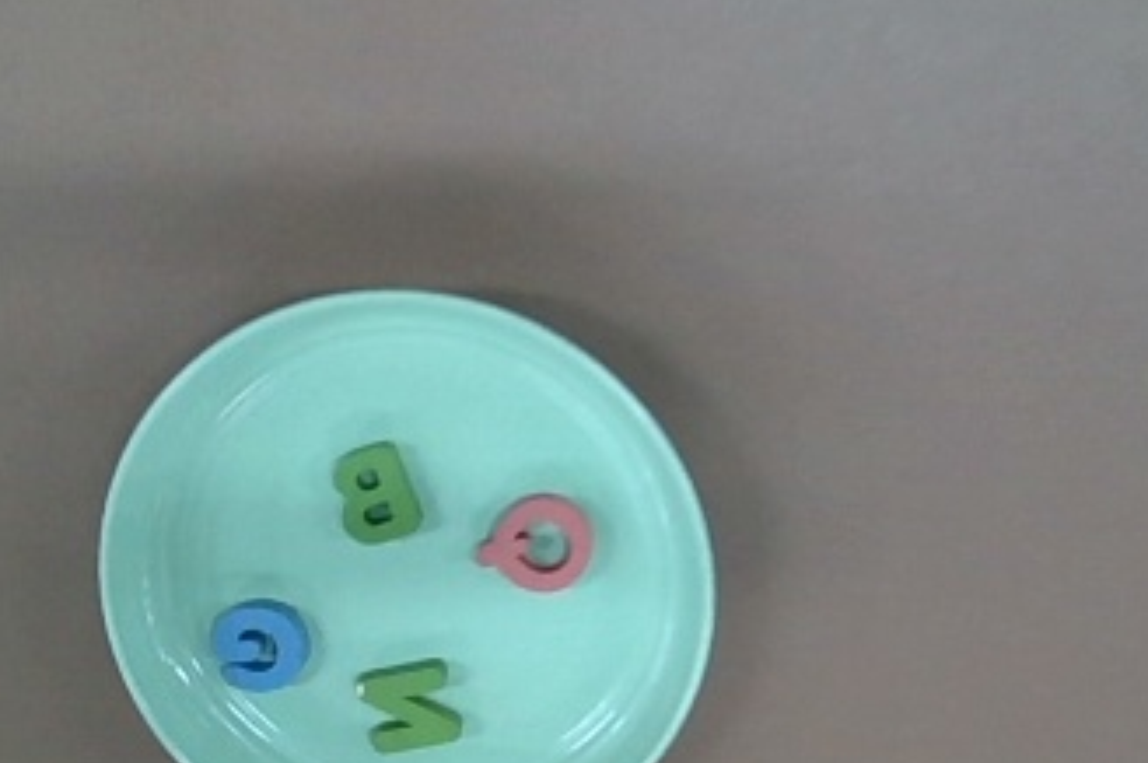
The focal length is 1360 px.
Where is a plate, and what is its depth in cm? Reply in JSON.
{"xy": [411, 586], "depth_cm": 45.7}
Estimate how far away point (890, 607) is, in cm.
45.8
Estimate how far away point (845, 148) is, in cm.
41.3
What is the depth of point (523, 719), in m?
0.469
